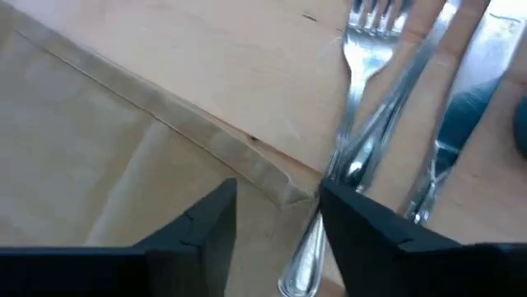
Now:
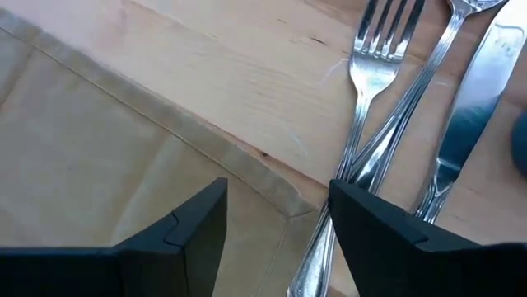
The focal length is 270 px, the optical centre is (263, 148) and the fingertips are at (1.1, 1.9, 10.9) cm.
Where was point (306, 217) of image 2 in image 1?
[298, 205]
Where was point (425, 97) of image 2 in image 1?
[422, 80]
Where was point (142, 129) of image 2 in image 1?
[127, 116]
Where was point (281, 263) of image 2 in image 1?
[272, 252]
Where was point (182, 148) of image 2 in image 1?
[169, 134]
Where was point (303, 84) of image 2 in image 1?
[295, 65]
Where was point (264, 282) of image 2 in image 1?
[256, 272]
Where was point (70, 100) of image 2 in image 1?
[49, 85]
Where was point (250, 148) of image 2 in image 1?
[239, 132]
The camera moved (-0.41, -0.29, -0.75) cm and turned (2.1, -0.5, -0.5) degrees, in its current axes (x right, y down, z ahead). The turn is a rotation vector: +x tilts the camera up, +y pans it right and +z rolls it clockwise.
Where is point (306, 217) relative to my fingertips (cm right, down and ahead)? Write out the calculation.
Same point in image 1: (298, 205)
Lens distortion: small
Corrected for the turn = (298, 205) rotated by (-2.1, 0.5, 0.5) degrees = (300, 216)
Parallax in x = 300 - 306 = -6 px, too small to triangulate
Depth by eye ≈ 15.1 cm
Right of the camera = (x - centre x) × depth / focal length = (306 - 263) × 15.1 / 270 = 2.4 cm
Down from the camera = (y - centre y) × depth / focal length = (217 - 148) × 15.1 / 270 = 3.9 cm
Offset = (right, down, depth) - fingertips = (2.4, 3.9, 15.1) - (1.1, 1.9, 10.9) = (1.3, 2.0, 4.2) cm
Between the fingers? no
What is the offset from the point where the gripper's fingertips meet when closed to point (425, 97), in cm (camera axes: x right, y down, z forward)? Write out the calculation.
Same point in image 1: (422, 80)
Lens distortion: small
Corrected for the turn = (422, 80) rotated by (-2.1, 0.5, 0.5) degrees = (424, 91)
Parallax in y = 91 - 97 = -6 px, too small to triangulate
Depth by eye ≈ 14.5 cm
Right of the camera = (x - centre x) × depth / focal length = (425 - 263) × 14.5 / 270 = 8.7 cm
Down from the camera = (y - centre y) × depth / focal length = (97 - 148) × 14.5 / 270 = -2.7 cm
Offset = (right, down, depth) - fingertips = (8.7, -2.7, 14.5) - (1.1, 1.9, 10.9) = (7.6, -4.6, 3.6) cm
Between the fingers? no
